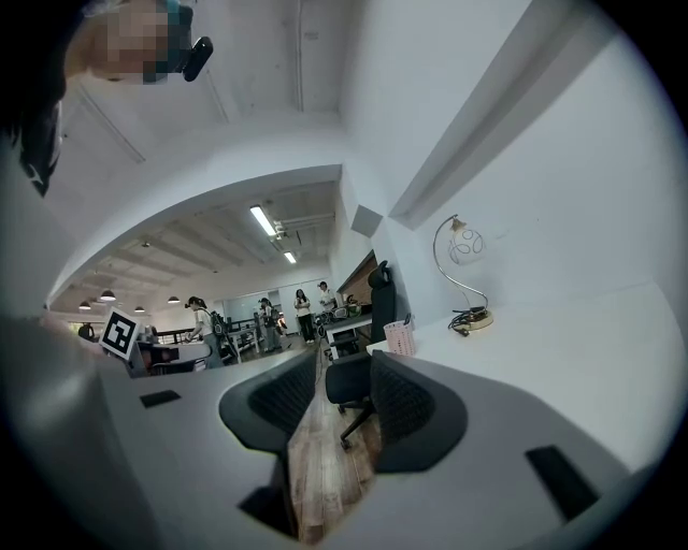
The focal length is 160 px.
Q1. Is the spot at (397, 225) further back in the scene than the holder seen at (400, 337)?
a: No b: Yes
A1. b

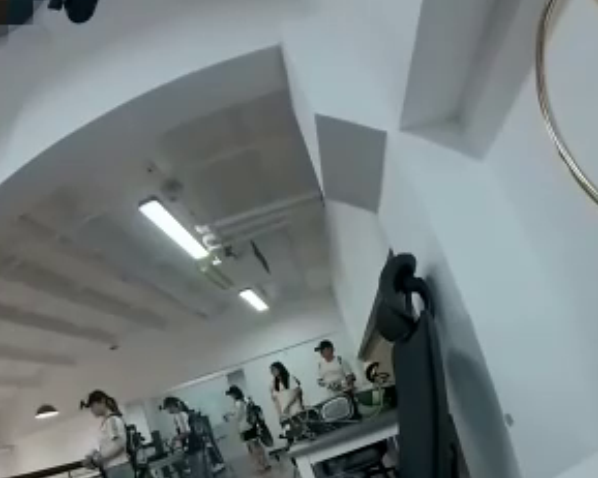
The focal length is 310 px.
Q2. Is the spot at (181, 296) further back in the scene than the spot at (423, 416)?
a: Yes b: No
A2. a

